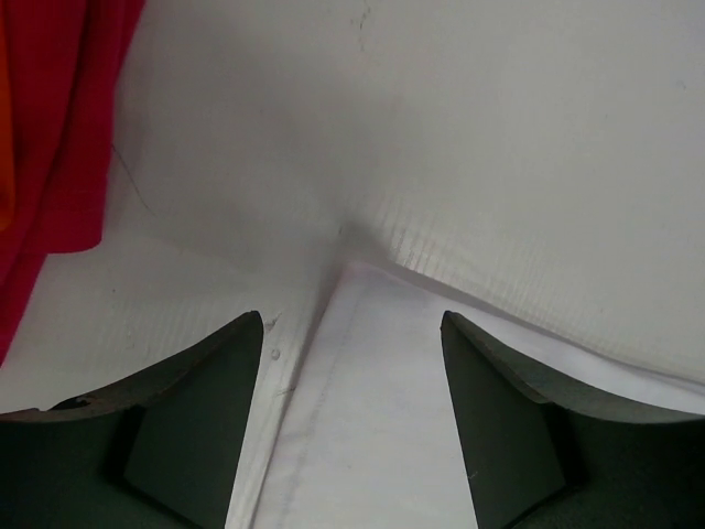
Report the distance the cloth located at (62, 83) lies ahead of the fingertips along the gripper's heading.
3.0 cm
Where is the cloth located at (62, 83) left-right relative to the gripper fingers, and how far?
7.7 cm left
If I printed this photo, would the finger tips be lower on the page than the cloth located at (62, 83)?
yes
